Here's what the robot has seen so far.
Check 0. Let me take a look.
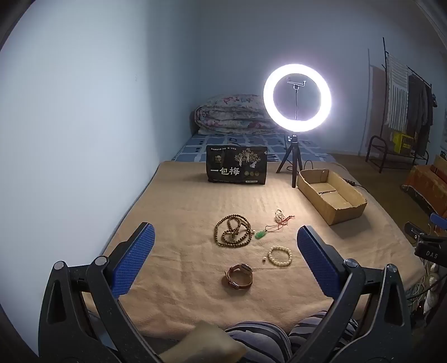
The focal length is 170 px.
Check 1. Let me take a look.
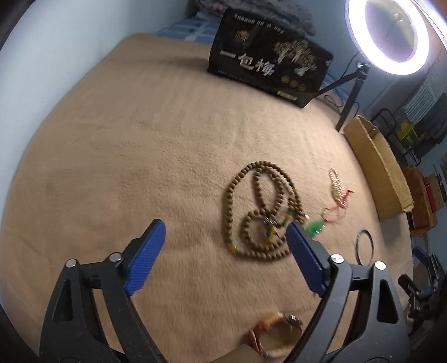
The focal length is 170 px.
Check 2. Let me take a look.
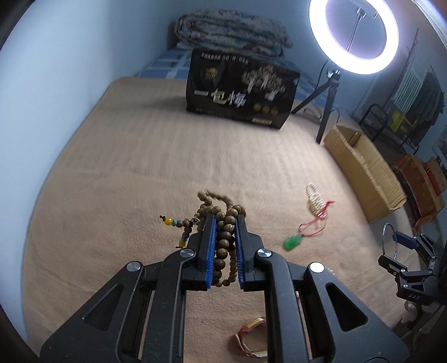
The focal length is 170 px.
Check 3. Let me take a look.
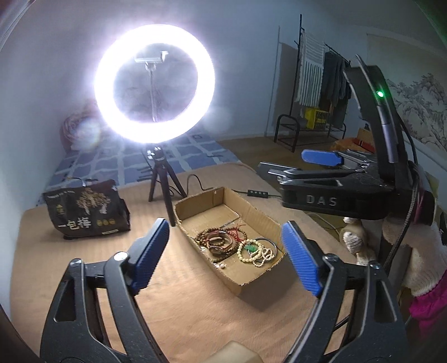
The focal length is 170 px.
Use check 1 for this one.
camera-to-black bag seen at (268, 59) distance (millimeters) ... 274
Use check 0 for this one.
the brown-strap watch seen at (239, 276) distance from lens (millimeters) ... 334
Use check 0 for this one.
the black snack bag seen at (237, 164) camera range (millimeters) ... 665
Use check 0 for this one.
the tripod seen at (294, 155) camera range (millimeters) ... 651
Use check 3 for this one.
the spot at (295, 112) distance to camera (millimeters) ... 2089
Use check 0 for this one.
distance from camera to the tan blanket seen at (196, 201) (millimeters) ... 580
